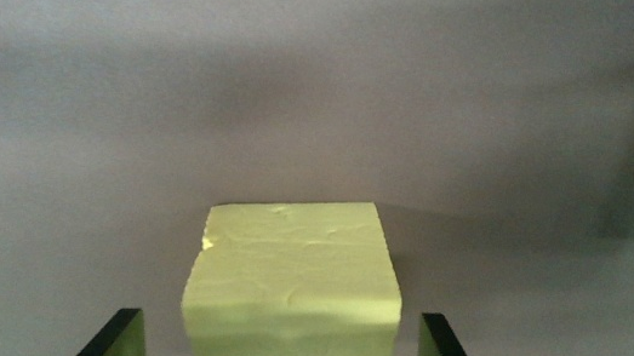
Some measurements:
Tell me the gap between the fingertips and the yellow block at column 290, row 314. About 0.046 m.
